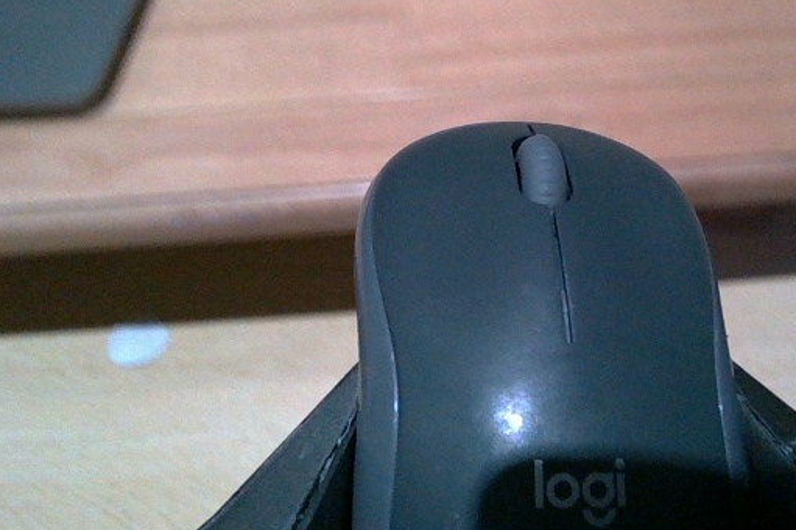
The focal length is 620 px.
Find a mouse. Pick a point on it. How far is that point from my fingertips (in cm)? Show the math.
Where the fingertips would meet: pixel (536, 382), depth ≈ 10.0 cm
Mouse: pixel (552, 460), depth ≈ 7.0 cm
Ahead = object depth − fingertip depth = 7.0 − 10.0 = -3.0 cm
Right of the fingertips ≈ -0.1 cm
Down from the fingertips ≈ 0.2 cm
Straight-line distance = √(ahead² + right² + down²) = √((-3.0)² + (-0.1)² + 0.2²) = 3.0 cm
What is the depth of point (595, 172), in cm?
9.7
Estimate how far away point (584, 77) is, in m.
0.25
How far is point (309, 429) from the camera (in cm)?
7.9
